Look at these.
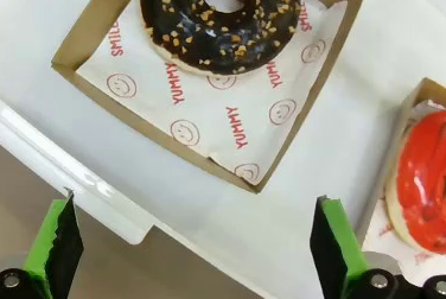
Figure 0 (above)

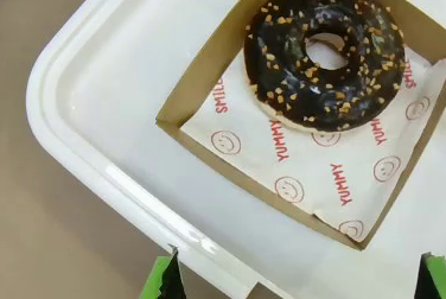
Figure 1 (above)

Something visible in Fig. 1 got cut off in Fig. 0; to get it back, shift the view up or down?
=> Up
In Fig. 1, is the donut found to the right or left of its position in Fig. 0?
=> Right
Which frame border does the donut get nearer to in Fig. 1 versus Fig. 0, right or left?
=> Right
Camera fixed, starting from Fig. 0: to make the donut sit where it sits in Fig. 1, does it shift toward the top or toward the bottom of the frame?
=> Toward the bottom
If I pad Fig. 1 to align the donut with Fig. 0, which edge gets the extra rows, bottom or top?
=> Bottom
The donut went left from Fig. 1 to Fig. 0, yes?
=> Yes
